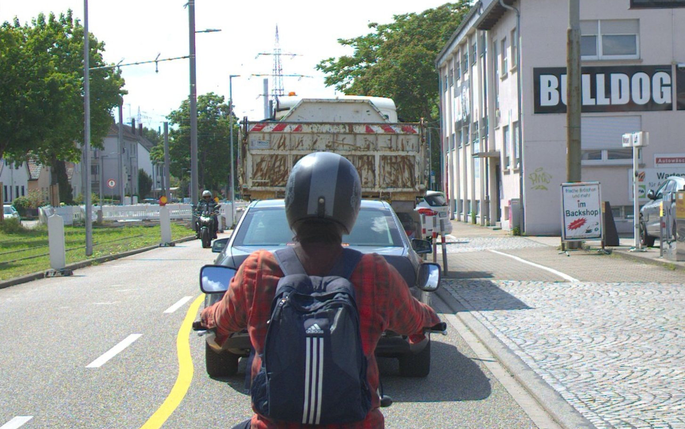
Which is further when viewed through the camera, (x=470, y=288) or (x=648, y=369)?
(x=470, y=288)

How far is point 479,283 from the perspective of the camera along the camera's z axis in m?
25.4

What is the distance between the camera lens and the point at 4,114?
242 feet

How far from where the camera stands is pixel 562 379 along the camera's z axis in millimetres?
13019

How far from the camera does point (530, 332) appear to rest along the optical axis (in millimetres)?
16962

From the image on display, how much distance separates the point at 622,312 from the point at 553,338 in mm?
2929

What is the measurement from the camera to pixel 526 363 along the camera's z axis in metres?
14.3

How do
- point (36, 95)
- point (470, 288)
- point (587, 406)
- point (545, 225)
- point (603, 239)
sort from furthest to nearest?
1. point (36, 95)
2. point (545, 225)
3. point (603, 239)
4. point (470, 288)
5. point (587, 406)

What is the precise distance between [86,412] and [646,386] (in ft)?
13.8

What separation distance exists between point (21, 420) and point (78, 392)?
140 cm

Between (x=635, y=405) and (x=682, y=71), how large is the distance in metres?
39.5

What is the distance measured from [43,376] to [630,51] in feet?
126

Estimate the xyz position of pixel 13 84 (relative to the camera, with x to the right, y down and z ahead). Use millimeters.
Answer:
(-14905, -5865, 73445)

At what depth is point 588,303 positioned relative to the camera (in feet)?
68.6

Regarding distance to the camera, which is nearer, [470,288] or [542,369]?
[542,369]

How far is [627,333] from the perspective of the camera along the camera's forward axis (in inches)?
650

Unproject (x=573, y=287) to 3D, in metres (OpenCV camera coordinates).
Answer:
(3.37, 1.06, 23.57)

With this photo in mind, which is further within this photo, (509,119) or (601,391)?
(509,119)

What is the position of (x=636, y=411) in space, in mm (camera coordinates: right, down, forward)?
(2008, 1334, 10975)

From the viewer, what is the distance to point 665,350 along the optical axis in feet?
48.5

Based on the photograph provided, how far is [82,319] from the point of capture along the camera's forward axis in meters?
19.5

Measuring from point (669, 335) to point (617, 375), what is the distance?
329 centimetres

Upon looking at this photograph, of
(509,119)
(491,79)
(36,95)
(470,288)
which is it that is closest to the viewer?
(470,288)
